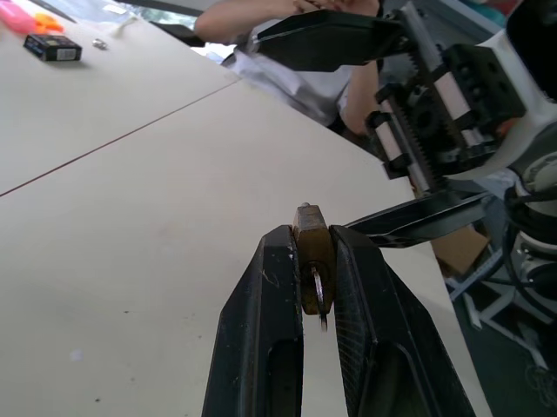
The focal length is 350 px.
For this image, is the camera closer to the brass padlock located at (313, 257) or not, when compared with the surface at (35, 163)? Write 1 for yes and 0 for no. 1
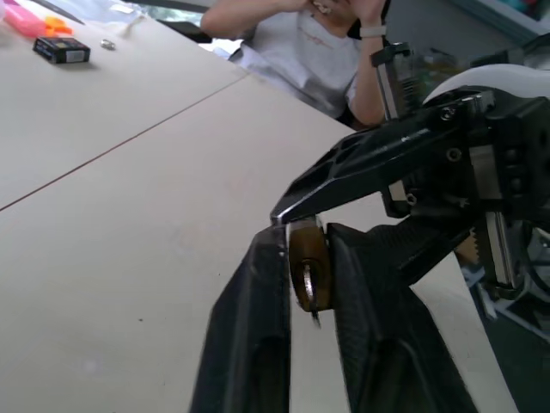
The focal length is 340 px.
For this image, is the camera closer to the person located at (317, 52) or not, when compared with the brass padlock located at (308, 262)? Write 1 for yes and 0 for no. 0
